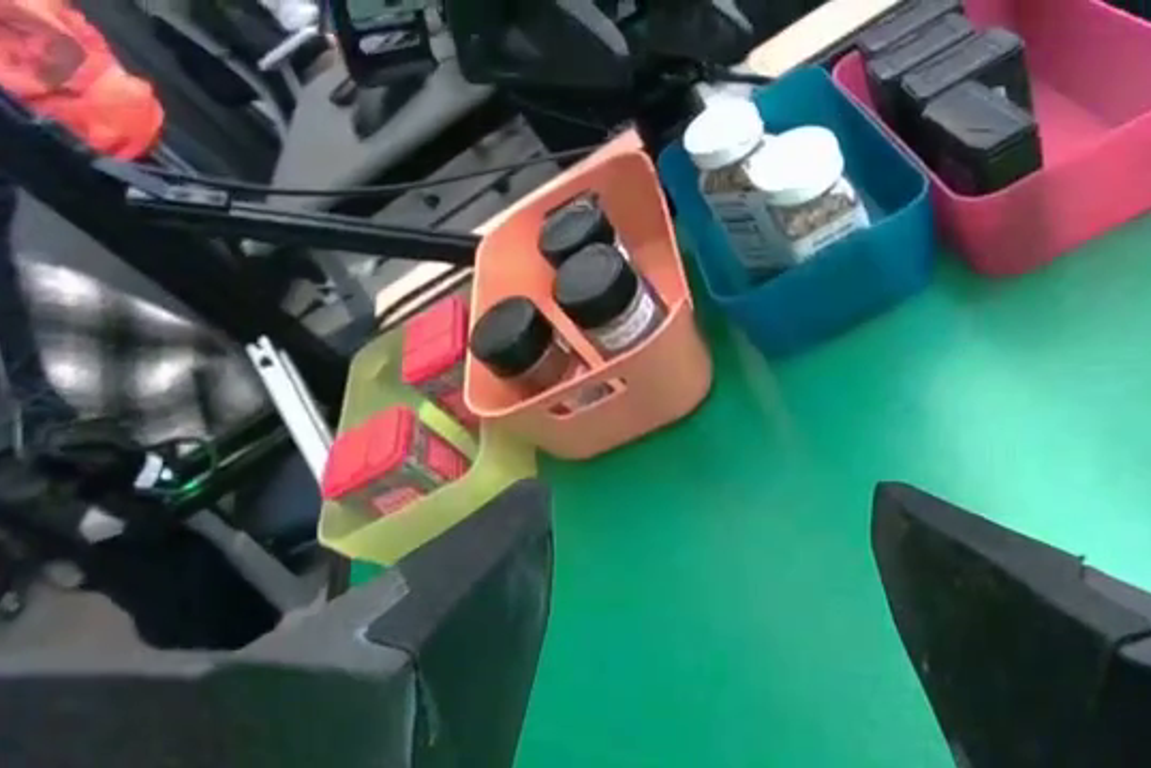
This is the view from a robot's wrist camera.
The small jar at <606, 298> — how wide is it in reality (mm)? around 42 mm
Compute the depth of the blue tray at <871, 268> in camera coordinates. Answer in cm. around 37.8 cm
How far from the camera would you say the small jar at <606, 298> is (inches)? around 14.4 in
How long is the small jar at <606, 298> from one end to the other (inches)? around 2.3 in
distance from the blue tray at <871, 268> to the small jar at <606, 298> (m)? around 0.145 m
